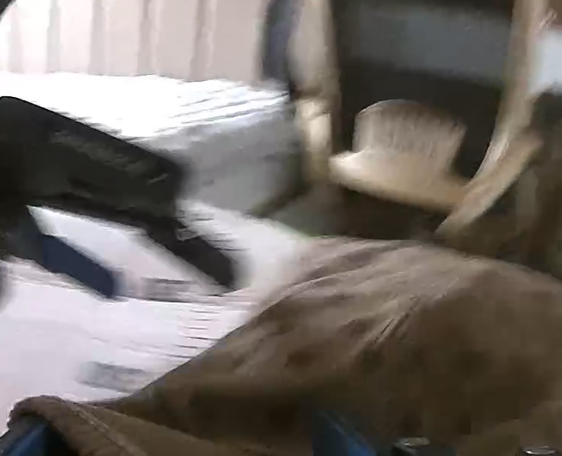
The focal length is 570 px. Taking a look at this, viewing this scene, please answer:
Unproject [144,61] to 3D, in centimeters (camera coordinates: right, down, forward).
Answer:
(-39.2, -50.5, 164.1)

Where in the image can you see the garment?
(369, 344)

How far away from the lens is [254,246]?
44.2 centimetres

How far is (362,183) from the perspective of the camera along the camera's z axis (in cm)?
114.0

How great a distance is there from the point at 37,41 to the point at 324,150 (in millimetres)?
1191

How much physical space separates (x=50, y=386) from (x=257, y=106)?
3.349 feet

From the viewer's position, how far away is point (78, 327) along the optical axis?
0.34m

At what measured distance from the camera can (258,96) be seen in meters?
1.36

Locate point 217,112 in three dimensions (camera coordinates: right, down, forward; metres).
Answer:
(-0.123, -0.232, 1.135)

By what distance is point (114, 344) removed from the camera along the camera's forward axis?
33.4 centimetres

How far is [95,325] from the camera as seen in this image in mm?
352

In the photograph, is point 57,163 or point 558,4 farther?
point 558,4

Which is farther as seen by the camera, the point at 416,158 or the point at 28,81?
the point at 28,81

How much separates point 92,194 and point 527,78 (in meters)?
0.99

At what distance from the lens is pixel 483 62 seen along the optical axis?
1.02 meters

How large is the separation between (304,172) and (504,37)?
1.628 feet

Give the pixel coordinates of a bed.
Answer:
(132, 99)

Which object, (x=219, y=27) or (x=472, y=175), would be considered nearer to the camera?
(x=472, y=175)

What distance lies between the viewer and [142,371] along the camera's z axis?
1.019 ft
